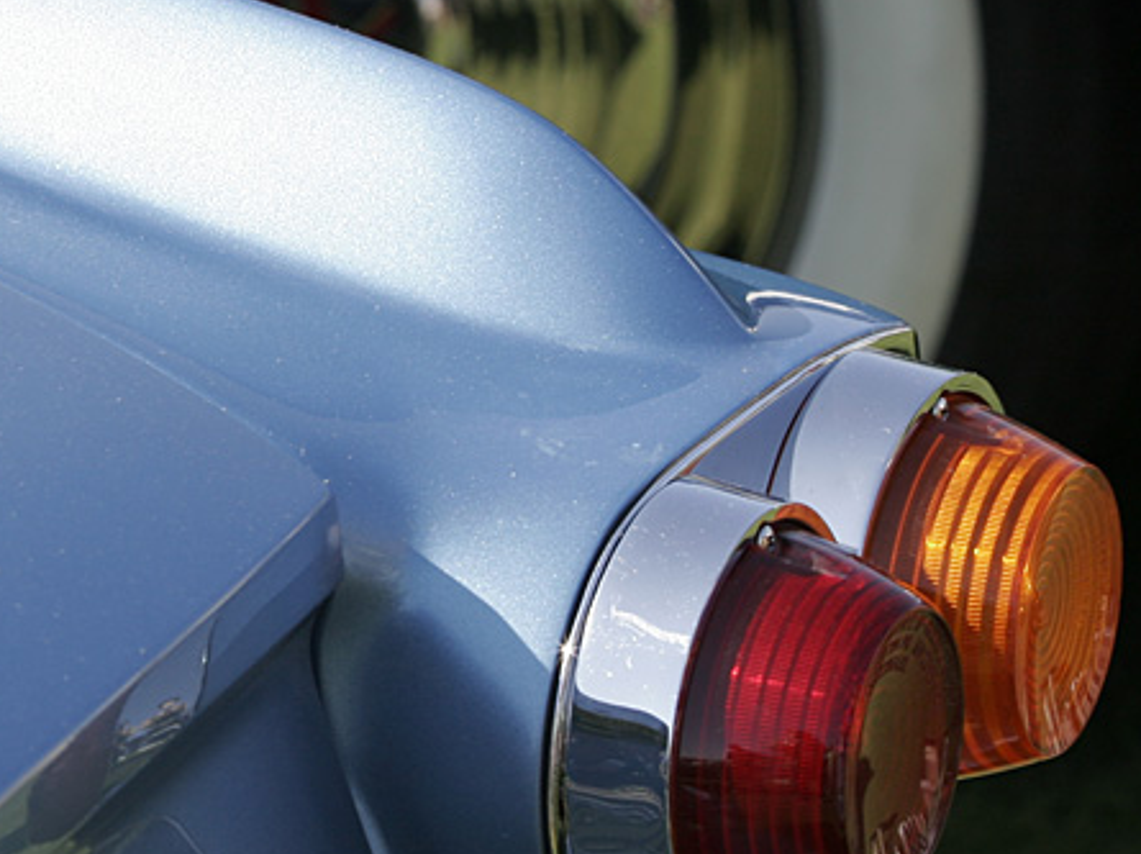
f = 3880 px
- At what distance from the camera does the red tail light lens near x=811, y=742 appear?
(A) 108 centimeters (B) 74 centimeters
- B
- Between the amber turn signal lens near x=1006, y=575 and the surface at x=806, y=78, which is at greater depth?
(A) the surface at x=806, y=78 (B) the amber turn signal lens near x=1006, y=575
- A
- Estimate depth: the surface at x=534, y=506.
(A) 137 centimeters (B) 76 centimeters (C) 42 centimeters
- B
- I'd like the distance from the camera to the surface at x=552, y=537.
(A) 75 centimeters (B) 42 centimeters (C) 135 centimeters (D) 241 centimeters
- A
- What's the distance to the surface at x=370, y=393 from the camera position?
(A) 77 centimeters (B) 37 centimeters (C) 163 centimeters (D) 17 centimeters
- A
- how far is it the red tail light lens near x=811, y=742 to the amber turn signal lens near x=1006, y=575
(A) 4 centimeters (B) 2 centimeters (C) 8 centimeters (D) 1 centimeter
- C
